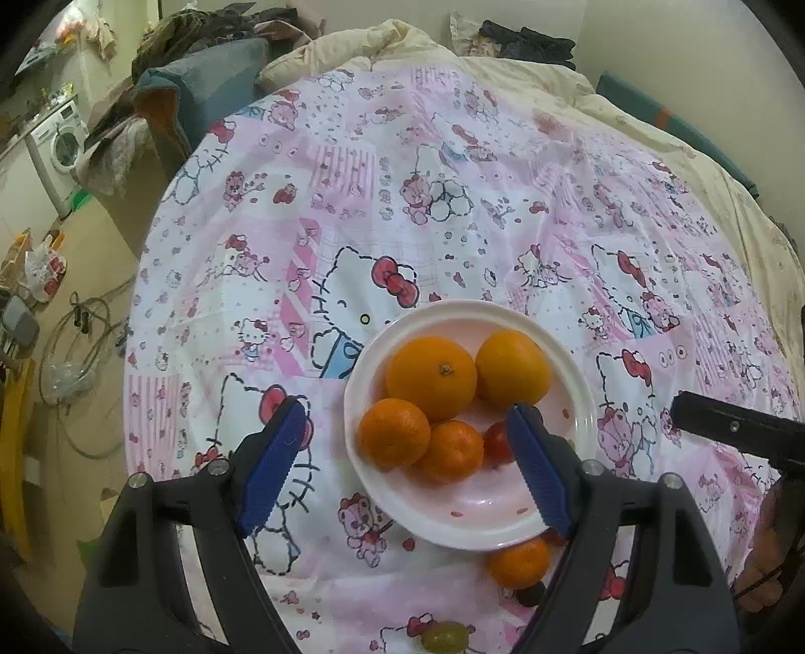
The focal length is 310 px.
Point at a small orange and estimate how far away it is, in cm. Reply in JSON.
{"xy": [431, 373], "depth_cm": 19.5}
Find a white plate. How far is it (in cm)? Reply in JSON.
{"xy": [484, 511], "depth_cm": 18.5}
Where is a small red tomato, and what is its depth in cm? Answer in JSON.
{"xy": [496, 443], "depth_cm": 20.3}
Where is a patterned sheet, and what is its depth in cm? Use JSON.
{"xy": [347, 200], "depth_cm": 33.0}
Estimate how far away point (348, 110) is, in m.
0.430
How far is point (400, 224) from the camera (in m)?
0.327
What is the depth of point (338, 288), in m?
0.271
